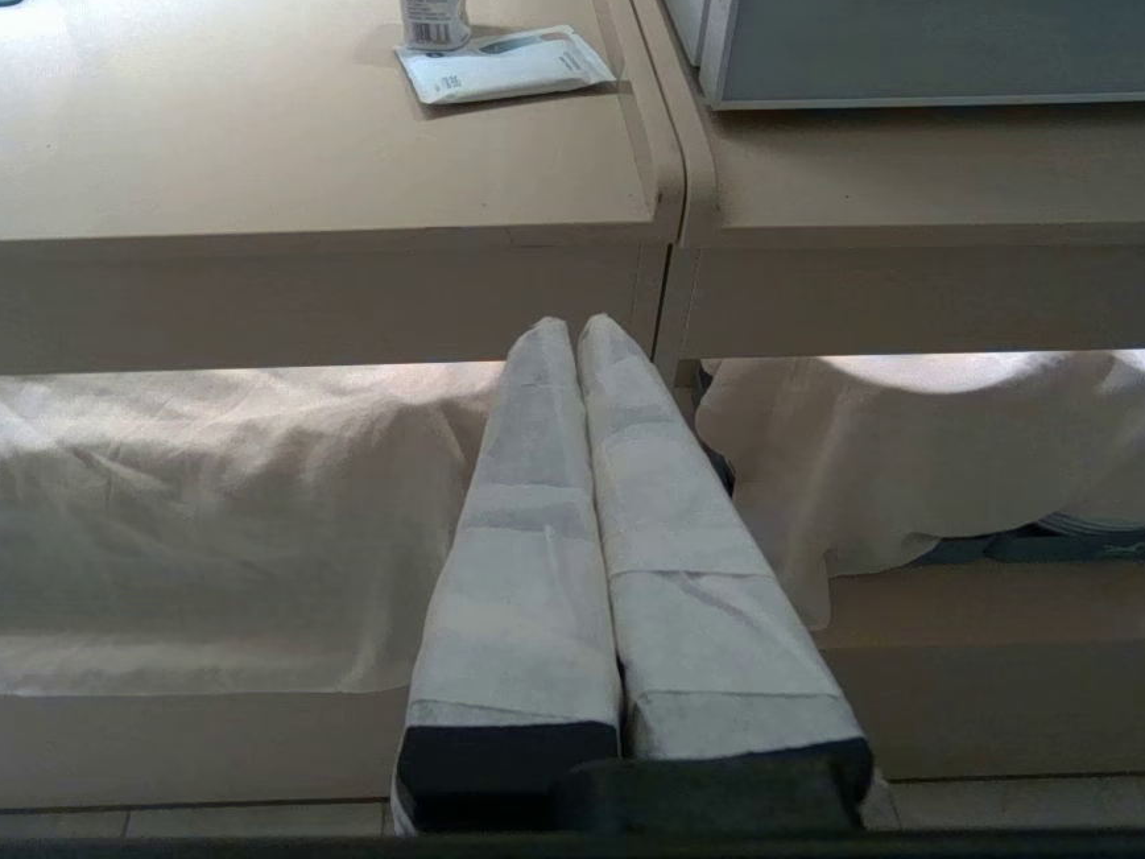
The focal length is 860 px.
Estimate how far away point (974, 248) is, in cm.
44.4
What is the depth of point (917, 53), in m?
0.46
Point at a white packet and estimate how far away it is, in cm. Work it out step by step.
Position in the image: (532, 62)
Opposite edges: (410, 79), (598, 53)
Size in the image = √((598 − 410)² + (79 − 53)²) = 190 px
True size ≈ 12.2 cm
Depth = focal length × true size ÷ size in the image = 860 × 12.2 ÷ 190 = 55.2 cm
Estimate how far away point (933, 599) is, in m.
0.82
